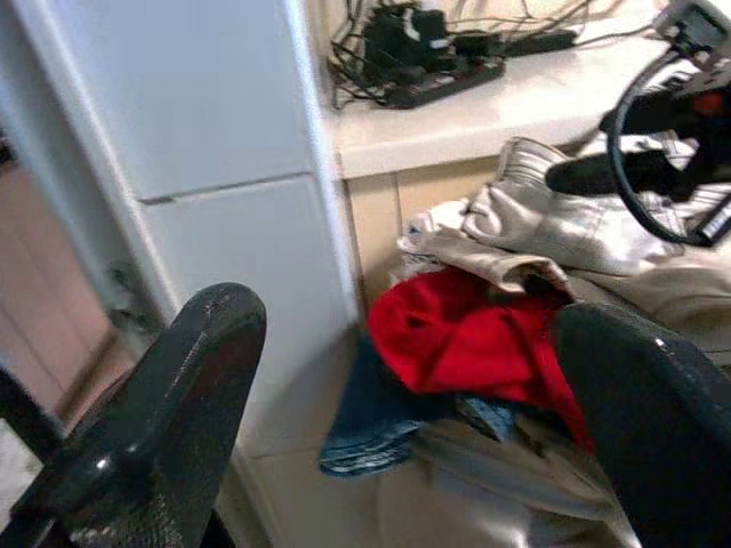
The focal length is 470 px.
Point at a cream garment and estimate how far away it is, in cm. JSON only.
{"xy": [516, 214], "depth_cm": 37.9}
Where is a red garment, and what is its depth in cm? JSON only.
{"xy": [442, 337], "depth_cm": 29.0}
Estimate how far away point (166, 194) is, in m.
0.301
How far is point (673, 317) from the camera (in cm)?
27.9
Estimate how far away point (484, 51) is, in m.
0.757
